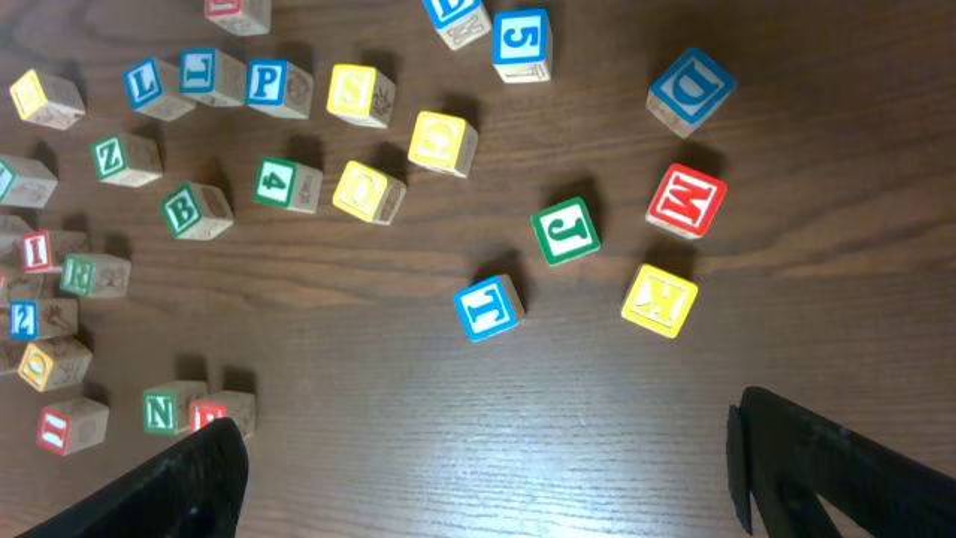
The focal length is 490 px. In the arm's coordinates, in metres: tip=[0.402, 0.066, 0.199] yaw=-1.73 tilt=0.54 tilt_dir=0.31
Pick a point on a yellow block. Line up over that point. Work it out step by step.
Yellow block: at (662, 293)
Where the gripper would land: (564, 339)
Offset right in the picture ~ 0.053 m
Offset up in the picture ~ 0.028 m
Picture right, in the arm's axes = (cos(yaw), sin(yaw)) = (cos(-1.73), sin(-1.73)) = (-0.159, -0.987)
Picture up, in the arm's axes = (-sin(yaw), cos(yaw)) = (0.987, -0.159)
Move = offset right * picture right + offset up * picture up = 0.053 * (-0.159, -0.987) + 0.028 * (0.987, -0.159) = (0.019, -0.057) m
New position = tip + move = (0.402, 0.066) + (0.019, -0.057) = (0.421, 0.009) m
Distance to move = sqrt(0.019**2 + (-0.057)**2) = 0.060 m
Lined up to begin with (within 0.02 m)? 0.060 >= 0.02, so no
